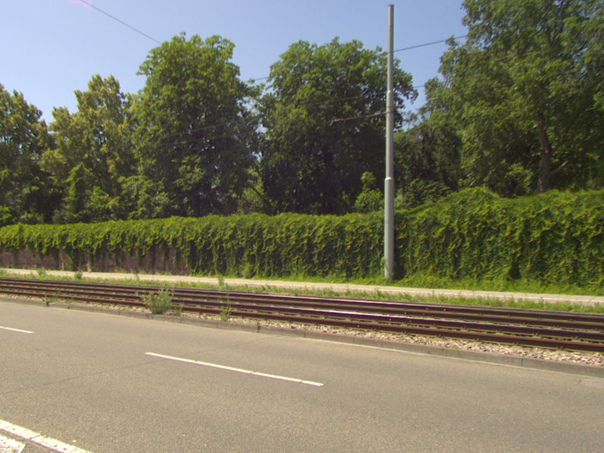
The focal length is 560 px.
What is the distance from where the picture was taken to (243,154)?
32366 millimetres

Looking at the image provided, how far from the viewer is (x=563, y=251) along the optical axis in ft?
63.5

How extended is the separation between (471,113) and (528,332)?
1428 cm

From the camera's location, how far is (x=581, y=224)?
1905 centimetres

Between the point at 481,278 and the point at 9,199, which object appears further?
the point at 9,199

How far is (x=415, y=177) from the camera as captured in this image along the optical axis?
43385 mm

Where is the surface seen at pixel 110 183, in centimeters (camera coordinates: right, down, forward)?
(-1510, -337, 4240)

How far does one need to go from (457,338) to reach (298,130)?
23.0 meters

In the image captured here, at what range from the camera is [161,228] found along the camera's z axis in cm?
2884

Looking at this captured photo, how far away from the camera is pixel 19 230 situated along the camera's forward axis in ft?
118

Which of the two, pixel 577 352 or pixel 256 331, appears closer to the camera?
pixel 577 352

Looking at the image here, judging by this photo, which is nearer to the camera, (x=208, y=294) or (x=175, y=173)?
(x=208, y=294)

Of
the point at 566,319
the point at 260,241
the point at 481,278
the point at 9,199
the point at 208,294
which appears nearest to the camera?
the point at 566,319

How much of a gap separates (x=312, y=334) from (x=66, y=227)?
2798 centimetres

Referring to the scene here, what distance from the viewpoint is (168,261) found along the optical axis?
28828 millimetres

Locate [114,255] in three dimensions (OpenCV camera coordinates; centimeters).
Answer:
(-1072, 162, 3083)

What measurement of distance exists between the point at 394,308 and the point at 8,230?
31.8m

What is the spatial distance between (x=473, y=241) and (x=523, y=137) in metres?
9.57

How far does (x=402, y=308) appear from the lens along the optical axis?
15.6 metres

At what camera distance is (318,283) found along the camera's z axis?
2315 cm

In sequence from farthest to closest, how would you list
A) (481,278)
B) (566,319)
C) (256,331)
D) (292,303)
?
(481,278)
(292,303)
(566,319)
(256,331)

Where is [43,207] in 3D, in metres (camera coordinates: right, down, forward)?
(-20.74, -1.55, 42.29)

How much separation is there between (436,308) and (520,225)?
20.9 feet
